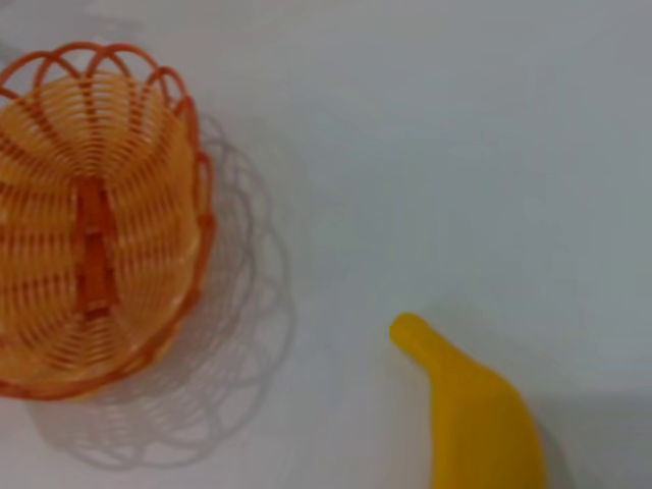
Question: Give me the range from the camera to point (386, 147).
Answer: About 30.3 centimetres.

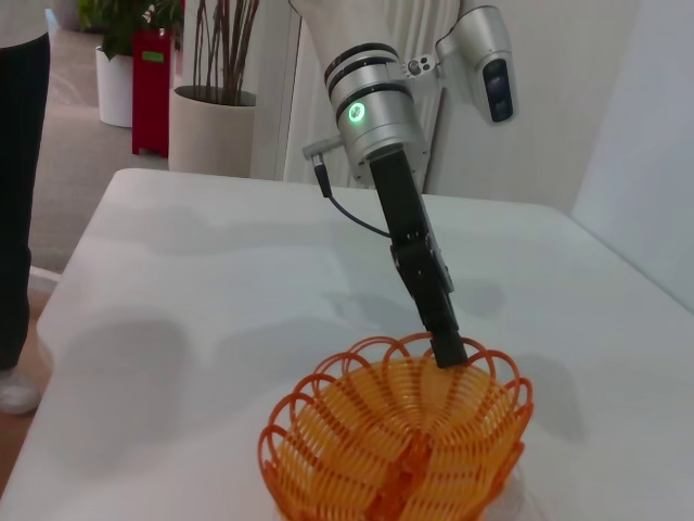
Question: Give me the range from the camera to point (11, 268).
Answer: About 134.8 centimetres.

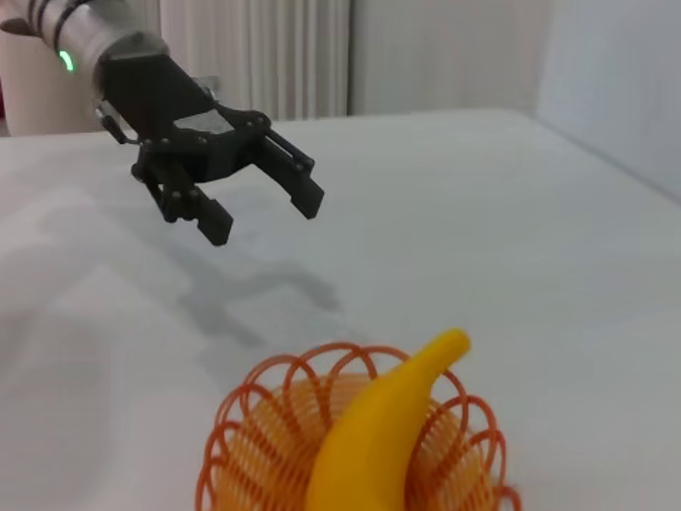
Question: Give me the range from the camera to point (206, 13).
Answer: About 164.2 centimetres.

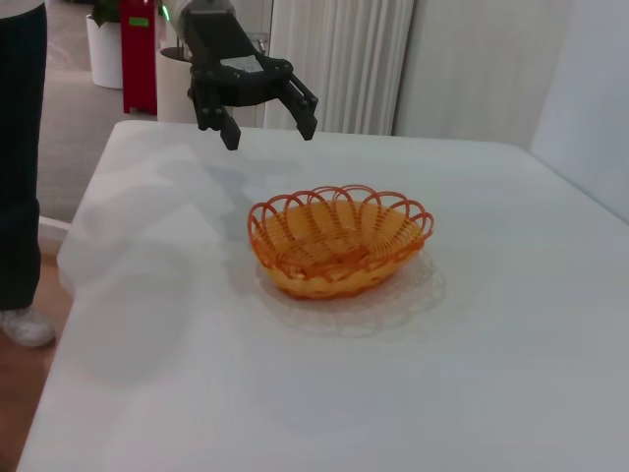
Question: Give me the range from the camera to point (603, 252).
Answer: About 61.1 centimetres.

